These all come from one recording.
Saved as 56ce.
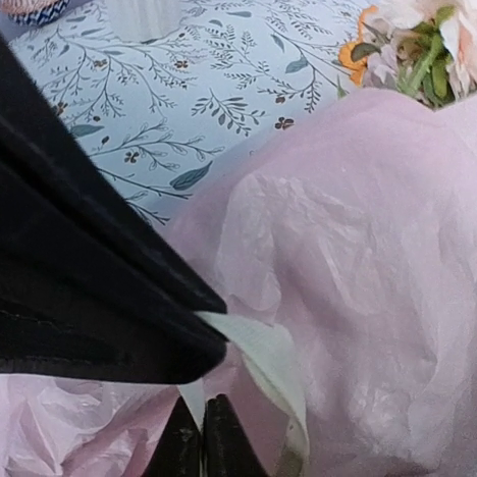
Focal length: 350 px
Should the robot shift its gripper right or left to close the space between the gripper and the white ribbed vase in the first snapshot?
left
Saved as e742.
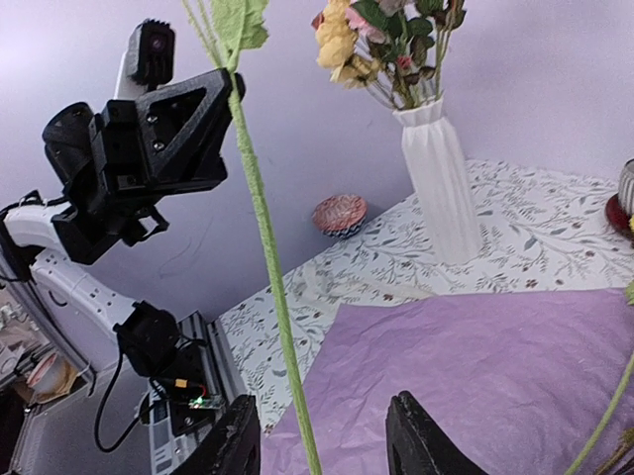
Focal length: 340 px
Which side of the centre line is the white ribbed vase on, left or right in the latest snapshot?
right
